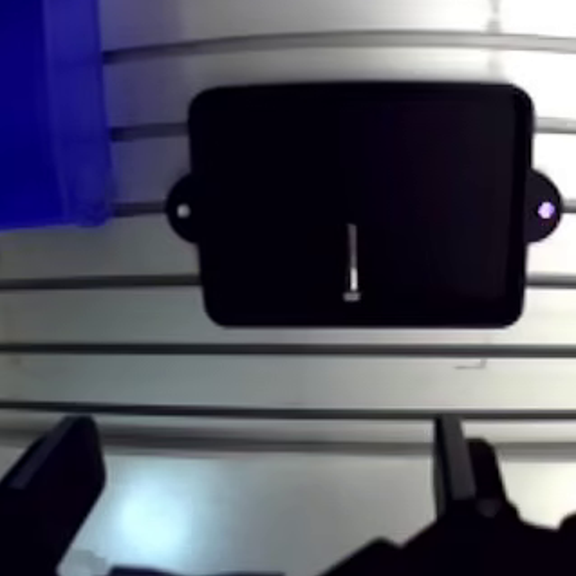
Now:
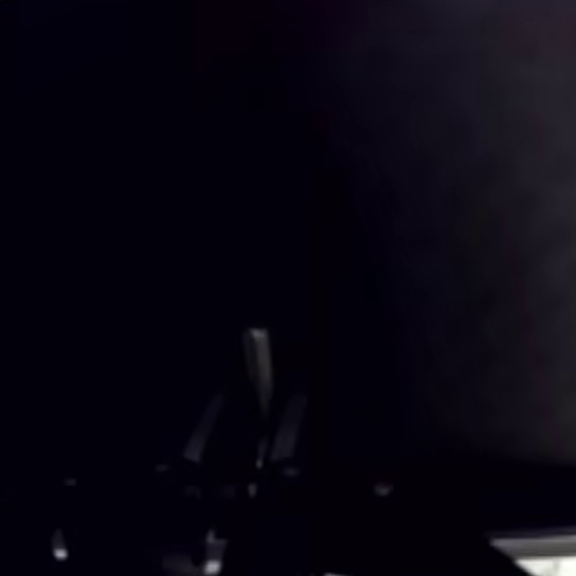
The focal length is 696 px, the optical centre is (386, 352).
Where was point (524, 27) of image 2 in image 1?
[457, 112]
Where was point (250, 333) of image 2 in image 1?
[349, 227]
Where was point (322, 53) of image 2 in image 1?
[383, 120]
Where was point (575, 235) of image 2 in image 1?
[478, 191]
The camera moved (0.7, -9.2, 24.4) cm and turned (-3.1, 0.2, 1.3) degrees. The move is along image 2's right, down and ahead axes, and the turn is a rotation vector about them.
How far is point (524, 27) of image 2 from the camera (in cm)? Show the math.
In image 1: (457, 112)
Lens distortion: too large to triangulate
Estimated depth ~ 13.4 cm
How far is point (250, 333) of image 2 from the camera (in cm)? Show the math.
In image 1: (349, 227)
Lens distortion: small
Corrected for the turn = (349, 227) rotated by (3.1, -0.2, -1.3) degrees = (343, 189)
Parallax in y = 189 - 333 = -144 px
Pixels from centre = 189 - 352 = -163 px
Depth = (focal length * move down - pixels from centre * move ahead) / parallax = (696 * (-9.2) - (-163) * 24.4) / (-144) = (-6403.2 - (-3977.2)) / (-144) = -2426 / (-144) = 16.8 cm
